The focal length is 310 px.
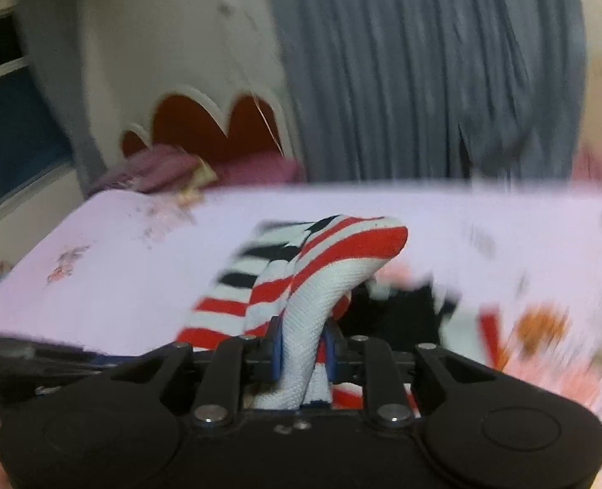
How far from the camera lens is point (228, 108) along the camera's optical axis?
64.09 inches

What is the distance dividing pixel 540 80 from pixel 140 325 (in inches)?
59.24

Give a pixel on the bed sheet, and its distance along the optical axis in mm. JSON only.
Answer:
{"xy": [102, 280], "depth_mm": 423}

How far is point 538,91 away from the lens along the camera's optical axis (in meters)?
0.890

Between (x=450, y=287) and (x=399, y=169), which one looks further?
(x=399, y=169)

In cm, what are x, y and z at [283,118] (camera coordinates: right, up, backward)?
(-9.6, 67.1, -156.9)

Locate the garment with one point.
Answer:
(311,259)

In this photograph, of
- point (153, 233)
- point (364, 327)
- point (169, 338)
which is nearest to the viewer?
point (364, 327)

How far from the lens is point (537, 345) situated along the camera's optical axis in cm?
20.0

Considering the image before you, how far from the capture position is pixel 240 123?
5.396 ft

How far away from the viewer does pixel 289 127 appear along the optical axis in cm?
158.7

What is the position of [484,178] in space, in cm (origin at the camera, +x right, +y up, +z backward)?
(83.9, 30.8, -122.9)

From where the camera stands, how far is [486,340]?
0.206 m

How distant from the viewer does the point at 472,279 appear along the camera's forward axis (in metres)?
0.287

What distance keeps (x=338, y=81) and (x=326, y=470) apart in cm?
152.9

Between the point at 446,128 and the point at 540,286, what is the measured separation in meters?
1.231

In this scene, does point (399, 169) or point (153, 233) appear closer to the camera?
point (153, 233)

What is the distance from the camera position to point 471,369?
0.072 metres

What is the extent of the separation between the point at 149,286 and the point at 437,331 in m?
0.353
